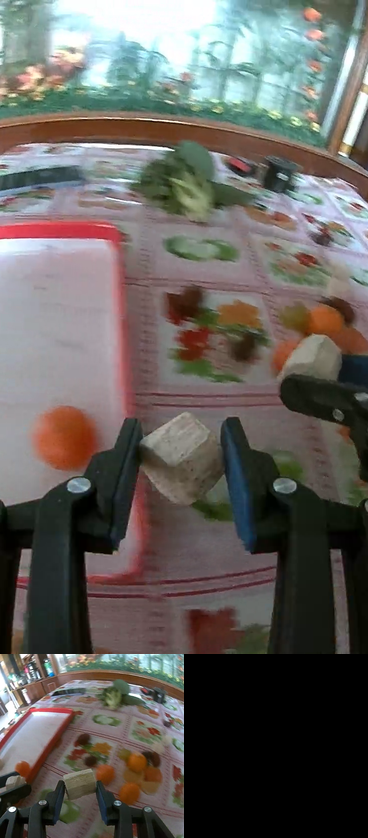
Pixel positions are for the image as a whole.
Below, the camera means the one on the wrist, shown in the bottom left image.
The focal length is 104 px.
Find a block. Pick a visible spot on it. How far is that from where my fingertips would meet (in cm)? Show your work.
Where the fingertips would meet: pixel (79, 785), depth ~ 12.9 cm
Block: pixel (79, 785), depth ~ 11.1 cm
Ahead = object depth - fingertip depth = 11.1 - 12.9 = -1.8 cm
Right of the fingertips ~ 0.0 cm
Down from the fingertips ~ -0.5 cm
Straight-line distance = sqrt(ahead**2 + right**2 + down**2) = sqrt((-1.8)**2 + 0.0**2 + (-0.5)**2) = 1.9 cm
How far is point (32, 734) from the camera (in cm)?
29.3
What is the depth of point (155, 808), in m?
0.128
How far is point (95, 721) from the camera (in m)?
0.277
